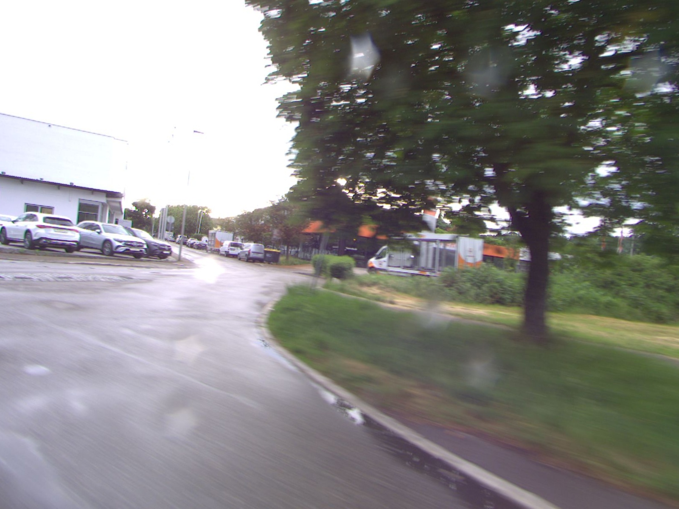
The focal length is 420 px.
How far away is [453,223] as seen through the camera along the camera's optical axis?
12.1 m

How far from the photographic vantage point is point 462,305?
1851cm

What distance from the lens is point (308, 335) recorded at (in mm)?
7215

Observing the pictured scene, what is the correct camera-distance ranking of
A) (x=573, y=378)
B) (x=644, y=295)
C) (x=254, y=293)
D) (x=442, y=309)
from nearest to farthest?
(x=573, y=378) → (x=254, y=293) → (x=442, y=309) → (x=644, y=295)

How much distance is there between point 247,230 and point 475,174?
153 feet

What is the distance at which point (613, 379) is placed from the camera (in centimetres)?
592

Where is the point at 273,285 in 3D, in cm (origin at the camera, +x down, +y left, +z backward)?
(127, 274, -1746)

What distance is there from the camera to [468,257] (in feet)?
76.8

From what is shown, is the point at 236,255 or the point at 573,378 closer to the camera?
the point at 573,378

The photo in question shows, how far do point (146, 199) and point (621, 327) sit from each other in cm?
4543

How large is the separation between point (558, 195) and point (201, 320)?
6803 millimetres

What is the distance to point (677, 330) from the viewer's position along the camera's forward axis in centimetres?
2005

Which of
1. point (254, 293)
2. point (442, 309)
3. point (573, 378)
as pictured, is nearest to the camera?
point (573, 378)

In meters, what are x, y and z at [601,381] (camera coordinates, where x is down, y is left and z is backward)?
(1.63, -3.48, -5.54)

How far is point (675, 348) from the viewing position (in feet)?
42.4

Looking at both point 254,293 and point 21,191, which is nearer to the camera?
point 254,293

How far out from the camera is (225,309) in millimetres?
9998

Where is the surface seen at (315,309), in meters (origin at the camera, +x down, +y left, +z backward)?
(1.24, 0.54, -9.70)

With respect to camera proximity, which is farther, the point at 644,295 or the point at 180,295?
the point at 644,295

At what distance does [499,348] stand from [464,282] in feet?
42.6

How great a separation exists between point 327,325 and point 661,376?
17.9 feet

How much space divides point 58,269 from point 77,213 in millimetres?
34790

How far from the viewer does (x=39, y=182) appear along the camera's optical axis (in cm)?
4275
